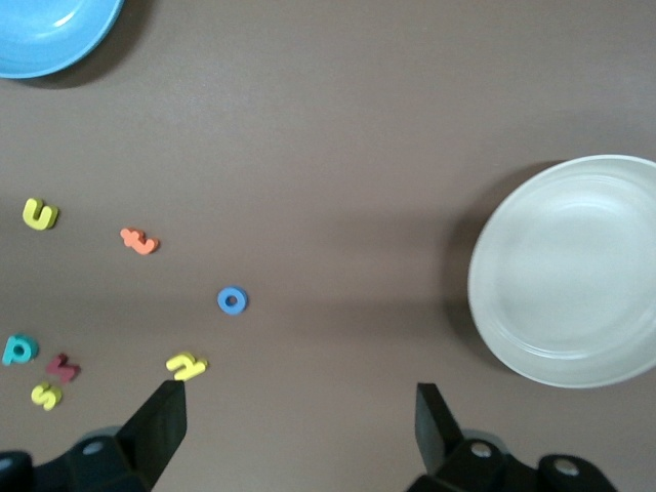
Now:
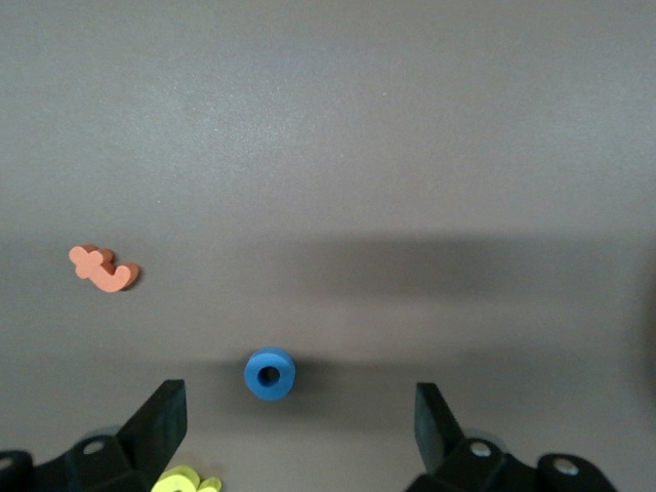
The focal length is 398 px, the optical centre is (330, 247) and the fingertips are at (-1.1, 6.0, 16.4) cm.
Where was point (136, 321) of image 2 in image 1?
[158, 270]
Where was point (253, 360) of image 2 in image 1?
[223, 291]
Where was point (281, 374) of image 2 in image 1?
[238, 301]
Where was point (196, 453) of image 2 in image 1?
[192, 345]
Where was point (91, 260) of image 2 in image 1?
[133, 236]
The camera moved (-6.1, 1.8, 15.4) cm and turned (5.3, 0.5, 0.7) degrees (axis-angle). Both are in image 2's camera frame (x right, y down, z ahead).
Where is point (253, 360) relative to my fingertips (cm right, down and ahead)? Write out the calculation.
Same point in image 1: (223, 291)
Lens distortion: small
Corrected for the turn = (223, 291) rotated by (-5.3, -0.5, -0.7) degrees = (218, 330)
Parallax in x = 218 - 253 = -35 px
Pixels from centre = 218 - 330 = -112 px
Depth = (focal length * move right - pixels from centre * move ahead) / parallax = (398 * (-6.1) - (-112) * 15.4) / (-35) = (-2427.8 - (-1724.8)) / (-35) = -703 / (-35) = 20.1 cm
Right of the camera = (x - centre x) * depth / focal length = (253 - 330) * 20.1 / 398 = -3.9 cm
Down from the camera = (y - centre y) * depth / focal length = (360 - 247) * 20.1 / 398 = 5.7 cm
From the fingertips = (right, down, depth) - fingertips = (-3.9, 5.7, 20.1) - (-1.1, 6.0, 16.4) = (-2.8, -0.3, 3.7) cm
Between the fingers? no
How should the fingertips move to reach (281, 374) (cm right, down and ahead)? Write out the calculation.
Same point in image 1: (238, 301)
Lens distortion: small
Corrected for the turn = (238, 301) rotated by (-5.3, -0.5, -0.7) degrees = (234, 340)
Parallax in x = 234 - 281 = -47 px
Pixels from centre = 234 - 330 = -96 px
Depth = (focal length * move right - pixels from centre * move ahead) / parallax = (398 * (-6.1) - (-96) * 15.4) / (-47) = (-2427.8 - (-1478.4)) / (-47) = -949.4 / (-47) = 20.2 cm
Right of the camera = (x - centre x) * depth / focal length = (281 - 330) * 20.2 / 398 = -2.5 cm
Down from the camera = (y - centre y) * depth / focal length = (374 - 247) * 20.2 / 398 = 6.4 cm
From the fingertips = (right, down, depth) - fingertips = (-2.5, 6.4, 20.2) - (-1.1, 6.0, 16.4) = (-1.4, 0.4, 3.8) cm
Between the fingers? no
